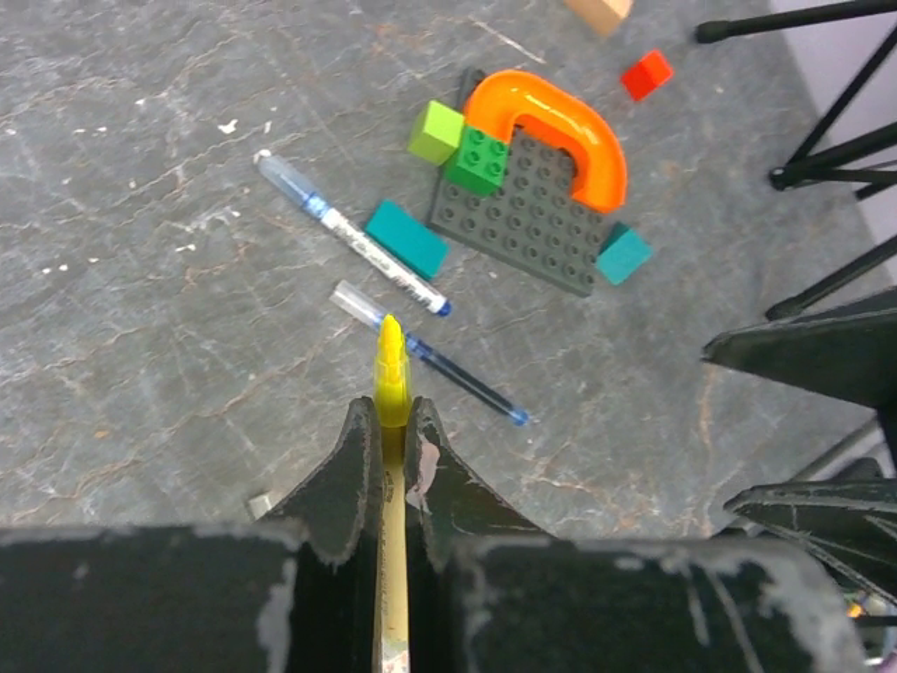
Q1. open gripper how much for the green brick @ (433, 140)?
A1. roughly 0.029 meters

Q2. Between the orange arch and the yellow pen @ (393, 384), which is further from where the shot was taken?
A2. the orange arch

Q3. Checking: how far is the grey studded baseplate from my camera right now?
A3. roughly 0.400 meters

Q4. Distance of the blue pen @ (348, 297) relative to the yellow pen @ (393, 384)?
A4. roughly 0.207 meters

